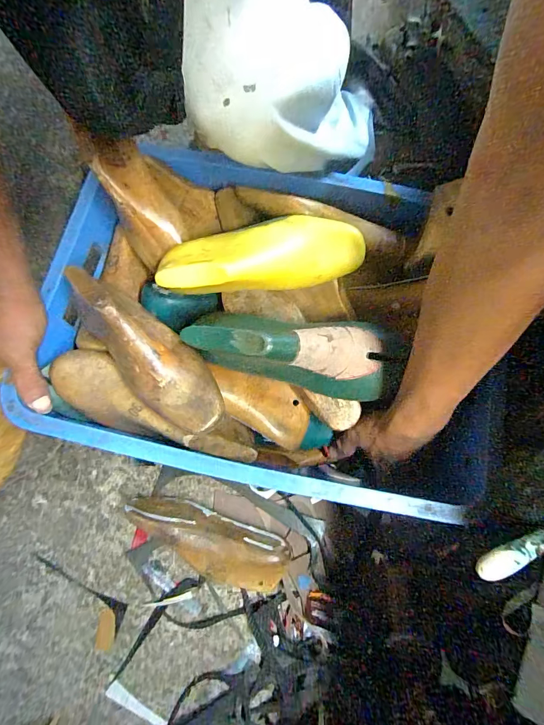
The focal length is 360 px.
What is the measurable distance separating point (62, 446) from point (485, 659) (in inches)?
28.22

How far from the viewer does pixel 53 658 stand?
538 mm

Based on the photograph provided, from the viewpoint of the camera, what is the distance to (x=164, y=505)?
548mm

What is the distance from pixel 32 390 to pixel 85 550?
34.2 cm

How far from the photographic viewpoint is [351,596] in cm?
54.8

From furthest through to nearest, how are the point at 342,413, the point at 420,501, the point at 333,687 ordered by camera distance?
1. the point at 333,687
2. the point at 342,413
3. the point at 420,501

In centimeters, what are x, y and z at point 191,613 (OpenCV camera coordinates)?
(-12.5, 38.7, 55.3)

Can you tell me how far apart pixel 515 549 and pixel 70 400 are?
0.428 metres

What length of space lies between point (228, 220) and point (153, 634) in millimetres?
610

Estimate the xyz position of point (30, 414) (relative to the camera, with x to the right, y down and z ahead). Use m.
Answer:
(-0.245, 0.053, 0.364)

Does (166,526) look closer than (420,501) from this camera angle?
No

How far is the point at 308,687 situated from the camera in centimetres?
51.0

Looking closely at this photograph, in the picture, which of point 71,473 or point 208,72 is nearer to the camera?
point 208,72

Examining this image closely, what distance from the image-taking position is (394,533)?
560 mm

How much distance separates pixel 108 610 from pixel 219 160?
67.3cm

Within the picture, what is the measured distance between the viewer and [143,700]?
0.523 metres

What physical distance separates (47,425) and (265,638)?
0.449 meters

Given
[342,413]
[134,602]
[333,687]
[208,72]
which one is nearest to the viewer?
[208,72]

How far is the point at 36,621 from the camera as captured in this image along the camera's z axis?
551 mm

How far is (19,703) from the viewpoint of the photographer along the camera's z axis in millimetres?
522

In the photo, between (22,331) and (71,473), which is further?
(71,473)

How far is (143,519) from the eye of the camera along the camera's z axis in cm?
52.4

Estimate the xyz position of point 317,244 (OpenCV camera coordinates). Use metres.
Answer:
(0.050, -0.129, 0.392)
